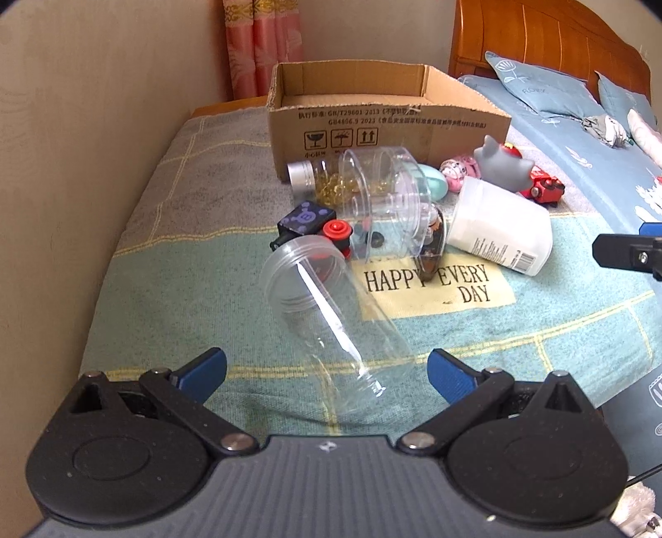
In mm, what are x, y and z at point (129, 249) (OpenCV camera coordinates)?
(-186, -26, 245)

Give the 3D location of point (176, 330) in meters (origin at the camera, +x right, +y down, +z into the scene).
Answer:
(-0.104, 0.036, 0.191)

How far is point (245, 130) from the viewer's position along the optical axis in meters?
0.363

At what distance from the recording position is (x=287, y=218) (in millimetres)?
220

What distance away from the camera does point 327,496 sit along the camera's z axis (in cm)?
4.5

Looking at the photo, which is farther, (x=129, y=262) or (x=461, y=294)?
(x=129, y=262)

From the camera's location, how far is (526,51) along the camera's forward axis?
0.933 m

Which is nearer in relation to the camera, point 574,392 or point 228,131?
point 574,392

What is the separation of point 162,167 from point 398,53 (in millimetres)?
1352

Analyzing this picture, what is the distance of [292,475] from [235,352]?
140 millimetres

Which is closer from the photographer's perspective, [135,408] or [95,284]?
[135,408]

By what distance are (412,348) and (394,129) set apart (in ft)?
0.652

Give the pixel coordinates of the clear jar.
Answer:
(327,314)

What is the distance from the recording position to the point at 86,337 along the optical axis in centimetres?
19.7

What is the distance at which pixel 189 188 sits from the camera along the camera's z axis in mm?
291

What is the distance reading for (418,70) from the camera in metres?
0.417

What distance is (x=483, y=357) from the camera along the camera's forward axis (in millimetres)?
175

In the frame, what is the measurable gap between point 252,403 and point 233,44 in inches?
31.04
